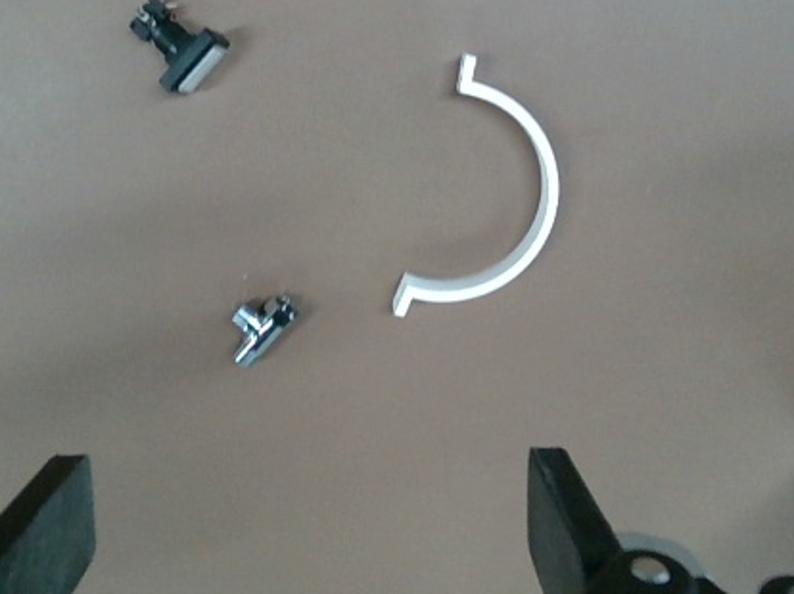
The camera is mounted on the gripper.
distance left right from fingers to the white curved strip? Tell me briefly. -> Probably 4 inches right.
Along the gripper's pointing direction, would the white curved strip lie beyond a 20 inches advance? Return a boolean. -> false
